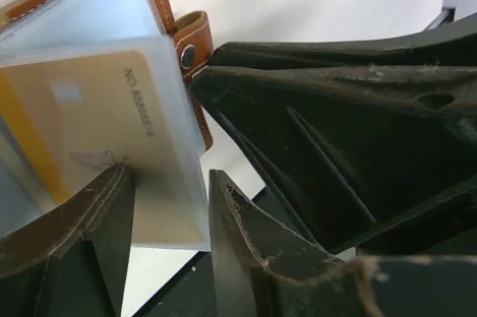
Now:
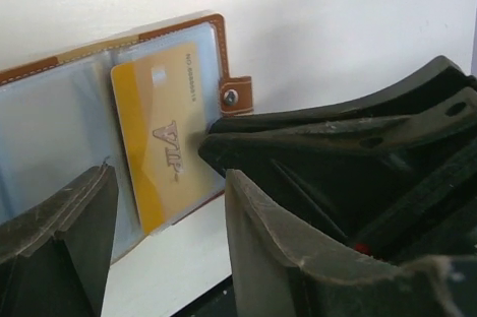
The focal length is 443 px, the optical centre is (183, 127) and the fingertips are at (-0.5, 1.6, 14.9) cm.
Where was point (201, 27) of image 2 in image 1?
out of view
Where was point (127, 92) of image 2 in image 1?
[16, 107]
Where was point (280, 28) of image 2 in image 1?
out of view
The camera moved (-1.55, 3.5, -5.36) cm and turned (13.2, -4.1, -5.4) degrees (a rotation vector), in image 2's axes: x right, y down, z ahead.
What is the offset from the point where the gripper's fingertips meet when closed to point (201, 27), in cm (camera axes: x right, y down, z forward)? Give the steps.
Match in image 1: out of view, so can't triangulate
Estimated depth ≈ 23.0 cm
Right of the camera = (x - centre x) × depth / focal length = (201 - 183) × 23.0 / 443 = 0.9 cm
Down from the camera = (y - centre y) × depth / focal length = (27 - 127) × 23.0 / 443 = -5.2 cm
Offset = (right, down, depth) - fingertips = (0.9, -5.2, 23.0) - (-0.5, 1.6, 14.9) = (1.4, -6.8, 8.1) cm
Between the fingers? no
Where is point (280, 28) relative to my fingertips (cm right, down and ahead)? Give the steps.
Match in image 1: out of view, so can't triangulate
Estimated depth ≈ 29.1 cm
Right of the camera = (x - centre x) × depth / focal length = (280 - 183) × 29.1 / 443 = 6.4 cm
Down from the camera = (y - centre y) × depth / focal length = (28 - 127) × 29.1 / 443 = -6.5 cm
Offset = (right, down, depth) - fingertips = (6.4, -6.5, 29.1) - (-0.5, 1.6, 14.9) = (6.9, -8.1, 14.2) cm
Between the fingers? no
